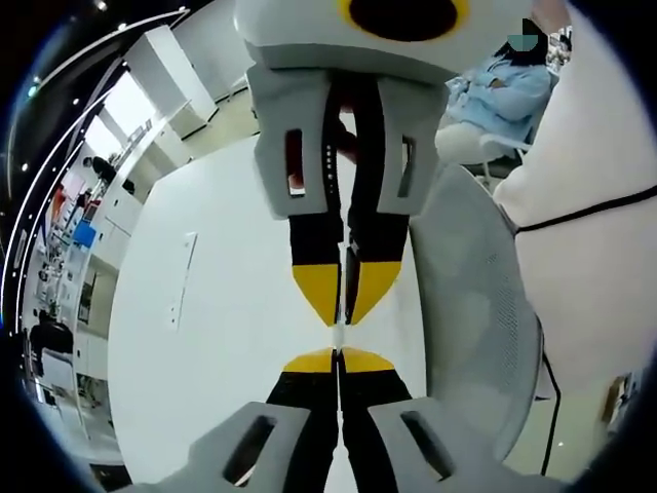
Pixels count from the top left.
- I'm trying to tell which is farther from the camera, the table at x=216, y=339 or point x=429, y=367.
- Farther: the table at x=216, y=339
